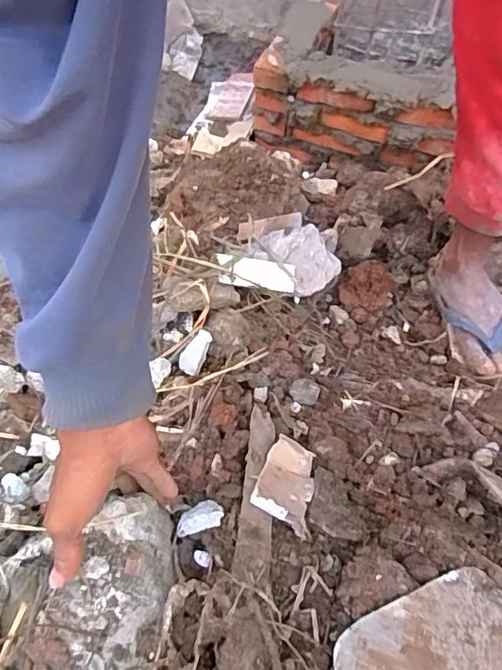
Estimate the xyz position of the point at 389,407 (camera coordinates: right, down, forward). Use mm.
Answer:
(153, 80, 576)

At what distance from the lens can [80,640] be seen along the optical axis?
1.275 ft

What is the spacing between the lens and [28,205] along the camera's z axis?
10.18 inches

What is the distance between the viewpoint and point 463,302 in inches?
31.19

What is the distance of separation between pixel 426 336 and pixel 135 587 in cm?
55.7

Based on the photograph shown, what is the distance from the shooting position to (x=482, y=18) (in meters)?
0.495

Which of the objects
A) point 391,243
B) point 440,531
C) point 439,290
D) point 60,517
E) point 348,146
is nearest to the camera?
point 60,517

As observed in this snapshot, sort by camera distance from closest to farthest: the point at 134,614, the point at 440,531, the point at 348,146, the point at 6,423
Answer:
1. the point at 134,614
2. the point at 440,531
3. the point at 6,423
4. the point at 348,146

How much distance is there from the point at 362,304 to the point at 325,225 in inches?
10.73

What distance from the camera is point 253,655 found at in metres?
0.372

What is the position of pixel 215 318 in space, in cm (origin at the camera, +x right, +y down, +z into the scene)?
(-4.4, -2.1, 65.0)

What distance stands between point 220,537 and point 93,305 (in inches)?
10.48

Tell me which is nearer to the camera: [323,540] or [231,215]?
[323,540]

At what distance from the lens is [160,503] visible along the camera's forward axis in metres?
0.476

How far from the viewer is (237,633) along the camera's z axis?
377 mm

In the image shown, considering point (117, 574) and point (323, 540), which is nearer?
point (117, 574)

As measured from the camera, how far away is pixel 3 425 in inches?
23.02

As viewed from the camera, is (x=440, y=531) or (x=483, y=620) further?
(x=440, y=531)

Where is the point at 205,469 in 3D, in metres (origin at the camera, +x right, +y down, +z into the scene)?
(-0.044, 0.130, 0.502)

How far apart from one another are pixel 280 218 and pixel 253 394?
0.379 m

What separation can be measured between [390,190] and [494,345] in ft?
1.264

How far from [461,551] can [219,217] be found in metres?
0.605

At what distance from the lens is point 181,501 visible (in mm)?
491
